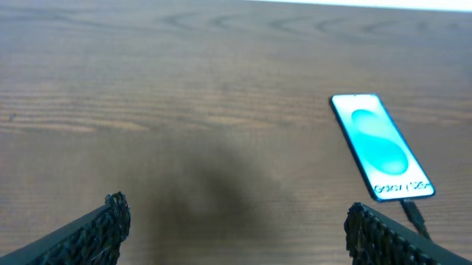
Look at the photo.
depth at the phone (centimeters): 27
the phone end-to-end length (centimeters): 15
